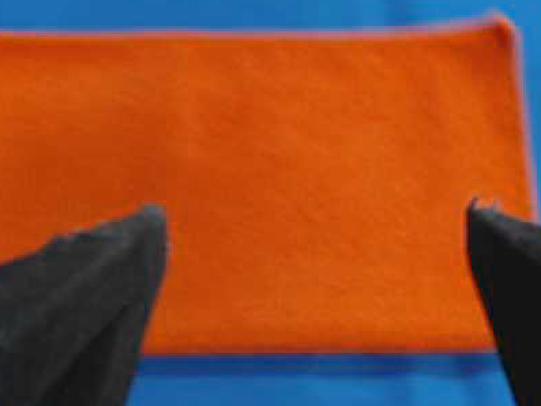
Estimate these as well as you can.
point (196, 45) depth value: 39 centimeters
range to point (126, 4): 41 centimeters
depth to point (37, 38): 40 centimeters
distance from camera to point (175, 34): 39 centimeters
point (504, 52) z distance from camera: 38 centimeters
